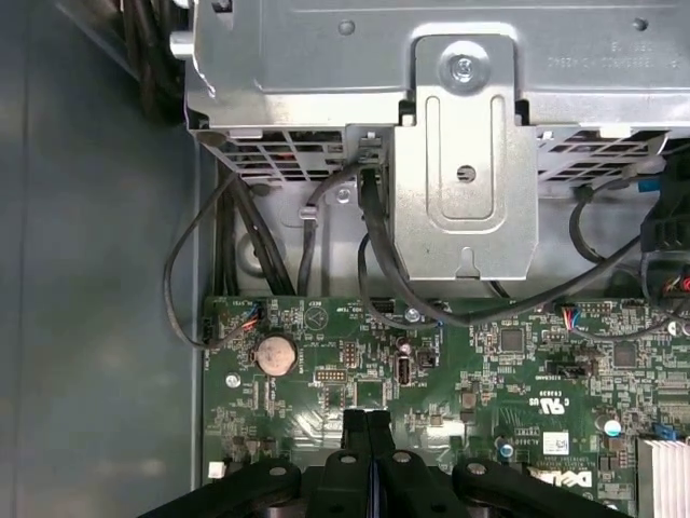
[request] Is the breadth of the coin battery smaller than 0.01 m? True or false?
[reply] false
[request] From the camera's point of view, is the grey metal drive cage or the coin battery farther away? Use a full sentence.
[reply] From the camera's viewpoint, the farther of the coin battery and the grey metal drive cage is the coin battery.
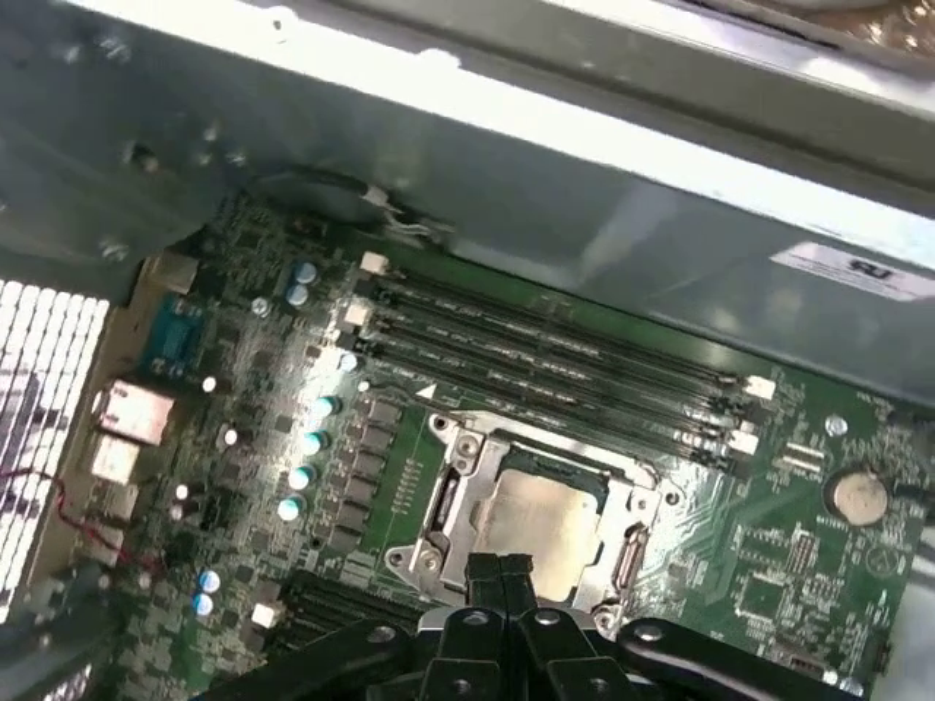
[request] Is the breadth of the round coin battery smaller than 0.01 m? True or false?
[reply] false
